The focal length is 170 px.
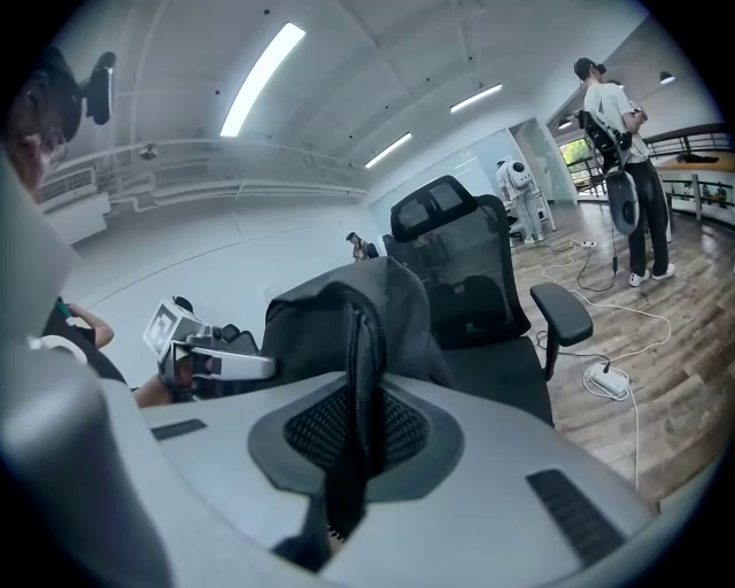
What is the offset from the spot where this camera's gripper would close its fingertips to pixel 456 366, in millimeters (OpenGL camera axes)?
(381, -266, -541)

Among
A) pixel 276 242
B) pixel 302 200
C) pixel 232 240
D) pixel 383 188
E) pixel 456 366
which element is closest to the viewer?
pixel 456 366

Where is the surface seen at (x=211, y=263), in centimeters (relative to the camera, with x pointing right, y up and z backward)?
(-205.4, 36.2, -182.9)

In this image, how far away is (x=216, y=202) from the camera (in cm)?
197.3

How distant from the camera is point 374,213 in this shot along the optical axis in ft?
16.129

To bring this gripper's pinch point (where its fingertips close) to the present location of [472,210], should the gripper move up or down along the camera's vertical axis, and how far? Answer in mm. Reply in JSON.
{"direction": "up", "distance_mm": 353}

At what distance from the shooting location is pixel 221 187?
5.592 feet

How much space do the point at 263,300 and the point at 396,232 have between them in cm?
225.6

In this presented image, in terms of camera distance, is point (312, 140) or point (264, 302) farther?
point (312, 140)

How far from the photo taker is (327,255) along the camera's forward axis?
3.426 m

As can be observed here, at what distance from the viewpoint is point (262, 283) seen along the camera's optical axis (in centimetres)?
231.4

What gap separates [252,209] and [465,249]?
10.332 ft

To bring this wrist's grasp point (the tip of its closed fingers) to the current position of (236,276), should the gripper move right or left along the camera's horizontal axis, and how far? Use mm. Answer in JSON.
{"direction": "left", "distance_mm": 1794}

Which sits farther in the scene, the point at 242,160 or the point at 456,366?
the point at 242,160

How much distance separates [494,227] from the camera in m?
0.538

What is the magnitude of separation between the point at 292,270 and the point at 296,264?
150 millimetres

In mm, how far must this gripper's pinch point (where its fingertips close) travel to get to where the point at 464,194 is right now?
677

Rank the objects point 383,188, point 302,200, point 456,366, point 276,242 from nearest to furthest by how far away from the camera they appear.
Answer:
point 456,366 → point 276,242 → point 302,200 → point 383,188

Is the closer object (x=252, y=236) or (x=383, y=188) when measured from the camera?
(x=252, y=236)

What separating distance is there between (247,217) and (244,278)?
1.044m

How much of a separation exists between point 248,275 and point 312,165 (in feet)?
9.414

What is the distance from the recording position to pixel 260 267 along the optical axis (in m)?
2.342

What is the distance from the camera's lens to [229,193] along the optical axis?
1849 mm

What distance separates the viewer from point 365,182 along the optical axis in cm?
467.7

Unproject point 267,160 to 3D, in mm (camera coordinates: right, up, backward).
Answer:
(-1842, 2405, -2479)

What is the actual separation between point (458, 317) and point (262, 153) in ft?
12.400

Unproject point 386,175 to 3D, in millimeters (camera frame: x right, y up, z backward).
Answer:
(535, 3242, -4317)
